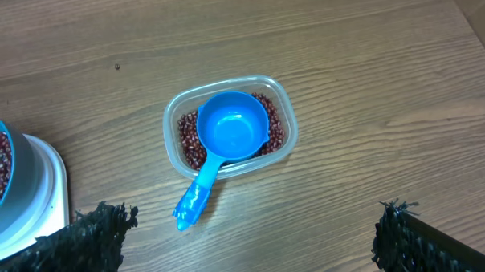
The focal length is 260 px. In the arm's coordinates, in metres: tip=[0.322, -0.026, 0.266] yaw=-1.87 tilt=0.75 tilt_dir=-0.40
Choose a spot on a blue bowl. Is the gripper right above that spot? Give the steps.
Blue bowl: pixel (24, 180)
Spot straight below the gripper: (235, 214)
Offset right in the image ≈ -0.222 m
Offset up in the image ≈ 0.031 m
Image right, in the arm's axes = (cos(yaw), sin(yaw)) = (cos(-1.87), sin(-1.87)) = (-0.295, -0.956)
Image up, in the arm's axes = (-sin(yaw), cos(yaw)) = (0.956, -0.295)
Move = offset right * image right + offset up * image up = -0.222 * (-0.295, -0.956) + 0.031 * (0.956, -0.295) = (0.095, 0.203) m
New position = tip + move = (0.322, -0.026) + (0.095, 0.203) = (0.417, 0.177) m
Length of the move = sqrt(0.095^2 + 0.203^2) = 0.224 m
Lined up (within 0.02 m)? 0.224 >= 0.02, so no
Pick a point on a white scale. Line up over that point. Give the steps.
White scale: pixel (43, 219)
Spot straight below the gripper: (235, 214)
Offset right in the image ≈ -0.232 m
Offset up in the image ≈ -0.009 m
Image right, in the arm's axes = (cos(yaw), sin(yaw)) = (cos(-1.87), sin(-1.87)) = (-0.295, -0.956)
Image up, in the arm's axes = (-sin(yaw), cos(yaw)) = (0.956, -0.295)
Move = offset right * image right + offset up * image up = -0.232 * (-0.295, -0.956) + (-0.009) * (0.956, -0.295) = (0.060, 0.224) m
New position = tip + move = (0.322, -0.026) + (0.060, 0.224) = (0.382, 0.198) m
Length of the move = sqrt(0.060^2 + 0.224^2) = 0.232 m
Already lined up (within 0.02 m)? 0.232 >= 0.02, so no
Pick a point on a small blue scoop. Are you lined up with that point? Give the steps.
Small blue scoop: pixel (233, 122)
Spot straight below the gripper: (235, 214)
Offset right in the image ≈ -0.008 m
Offset up in the image ≈ 0.121 m
Image right, in the arm's axes = (cos(yaw), sin(yaw)) = (cos(-1.87), sin(-1.87)) = (-0.295, -0.956)
Image up, in the arm's axes = (-sin(yaw), cos(yaw)) = (0.956, -0.295)
Move = offset right * image right + offset up * image up = -0.008 * (-0.295, -0.956) + 0.121 * (0.956, -0.295) = (0.118, -0.028) m
New position = tip + move = (0.322, -0.026) + (0.118, -0.028) = (0.440, -0.054) m
Length of the move = sqrt(0.118^2 + (-0.028)^2) = 0.121 m
Lined up (within 0.02 m)? 0.121 >= 0.02, so no
